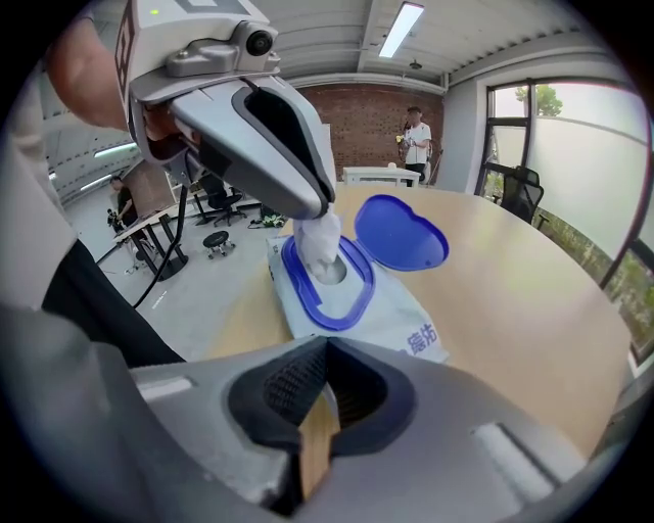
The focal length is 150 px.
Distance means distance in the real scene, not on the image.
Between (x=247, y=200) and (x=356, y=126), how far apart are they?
3.159 metres

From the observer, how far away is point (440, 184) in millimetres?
3155

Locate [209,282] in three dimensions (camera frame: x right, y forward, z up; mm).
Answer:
(-1346, 1509, -224)

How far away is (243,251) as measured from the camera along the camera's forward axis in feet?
6.399

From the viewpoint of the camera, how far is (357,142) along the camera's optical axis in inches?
119.84

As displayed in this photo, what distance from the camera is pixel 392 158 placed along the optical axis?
10.502ft

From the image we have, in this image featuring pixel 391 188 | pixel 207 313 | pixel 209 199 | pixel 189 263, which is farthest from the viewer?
pixel 209 199

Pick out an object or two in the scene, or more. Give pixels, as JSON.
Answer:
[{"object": "bunched white wet wipe", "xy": [318, 242]}]

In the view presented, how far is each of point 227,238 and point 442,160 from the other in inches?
192.44

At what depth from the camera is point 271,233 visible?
231.4 centimetres

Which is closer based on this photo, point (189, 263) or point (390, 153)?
point (189, 263)

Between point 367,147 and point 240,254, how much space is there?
3.598 metres

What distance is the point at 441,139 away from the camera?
2.662 metres

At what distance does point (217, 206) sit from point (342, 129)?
126.71 inches

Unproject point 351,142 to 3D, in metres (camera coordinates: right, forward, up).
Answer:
(0.563, 3.055, 2.846)

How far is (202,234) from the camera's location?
252.7 cm

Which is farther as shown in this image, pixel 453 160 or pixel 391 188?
pixel 453 160

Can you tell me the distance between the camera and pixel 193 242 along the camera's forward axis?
229.9 cm
